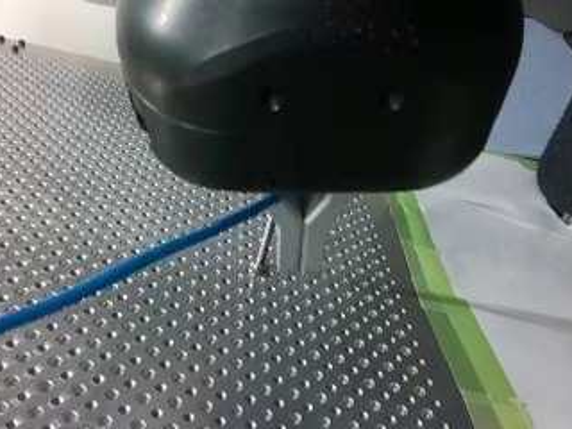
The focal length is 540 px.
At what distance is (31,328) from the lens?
36.2 centimetres

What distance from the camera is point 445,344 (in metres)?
0.466

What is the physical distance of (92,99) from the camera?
70.2 centimetres

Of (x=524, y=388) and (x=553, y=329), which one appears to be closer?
(x=524, y=388)

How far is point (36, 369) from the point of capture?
338mm

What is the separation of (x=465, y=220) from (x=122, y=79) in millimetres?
512

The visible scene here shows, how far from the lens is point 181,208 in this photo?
536 millimetres

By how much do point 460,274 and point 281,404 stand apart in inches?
11.10

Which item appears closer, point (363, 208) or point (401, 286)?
point (401, 286)

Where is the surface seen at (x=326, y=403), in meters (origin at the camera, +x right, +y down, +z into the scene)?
(0.028, 0.131, 0.375)

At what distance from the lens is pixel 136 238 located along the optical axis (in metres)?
0.479

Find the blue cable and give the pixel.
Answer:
[79,290]

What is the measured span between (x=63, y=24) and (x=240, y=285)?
806 millimetres

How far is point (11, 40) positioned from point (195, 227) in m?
0.510

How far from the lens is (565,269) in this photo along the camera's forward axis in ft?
2.140

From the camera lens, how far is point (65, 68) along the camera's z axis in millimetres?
766

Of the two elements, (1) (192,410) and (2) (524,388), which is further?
(2) (524,388)

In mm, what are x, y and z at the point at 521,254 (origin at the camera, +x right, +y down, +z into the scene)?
(275, 48, 653)
